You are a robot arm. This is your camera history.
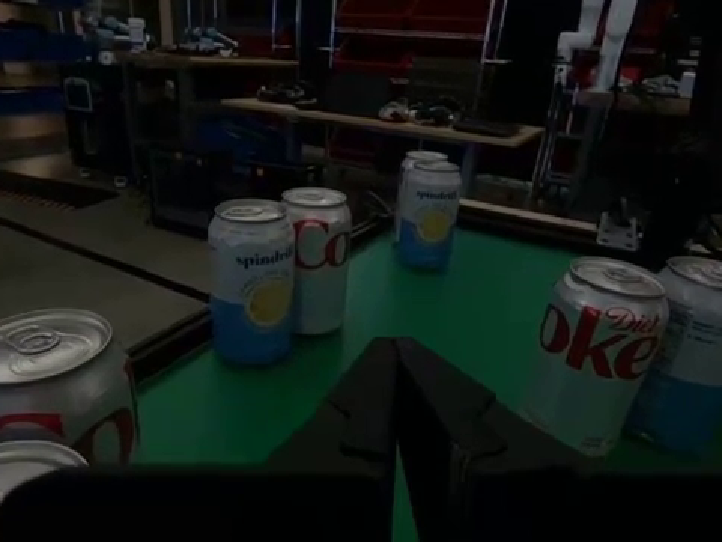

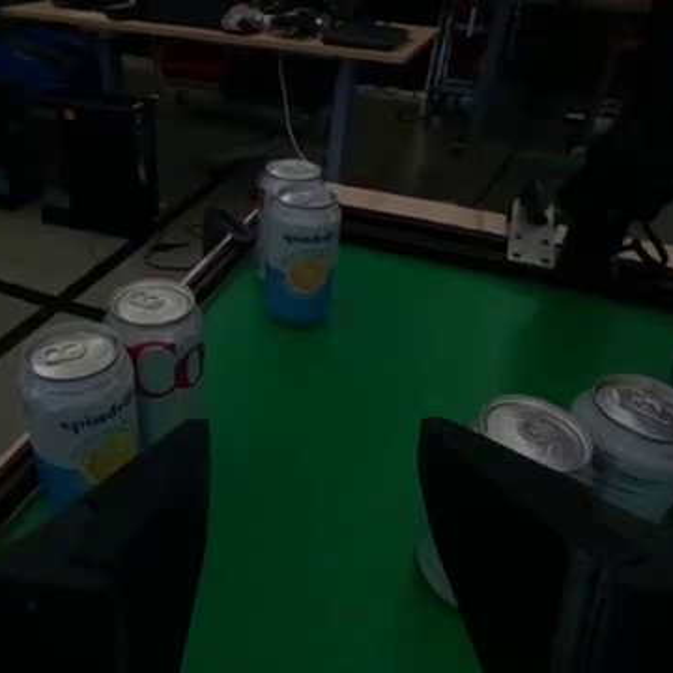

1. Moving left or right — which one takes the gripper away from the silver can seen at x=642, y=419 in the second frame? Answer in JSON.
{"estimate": "left"}
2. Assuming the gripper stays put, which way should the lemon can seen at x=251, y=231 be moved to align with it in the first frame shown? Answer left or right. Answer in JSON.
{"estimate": "right"}
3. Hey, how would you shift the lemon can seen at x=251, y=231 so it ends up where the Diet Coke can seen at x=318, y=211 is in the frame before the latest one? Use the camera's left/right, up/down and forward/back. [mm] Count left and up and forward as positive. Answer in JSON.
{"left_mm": -44, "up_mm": 20, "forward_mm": 46}
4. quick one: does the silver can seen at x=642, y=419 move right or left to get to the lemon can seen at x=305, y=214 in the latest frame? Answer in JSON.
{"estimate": "left"}
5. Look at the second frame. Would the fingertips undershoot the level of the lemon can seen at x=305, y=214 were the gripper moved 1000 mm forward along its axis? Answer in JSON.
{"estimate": false}
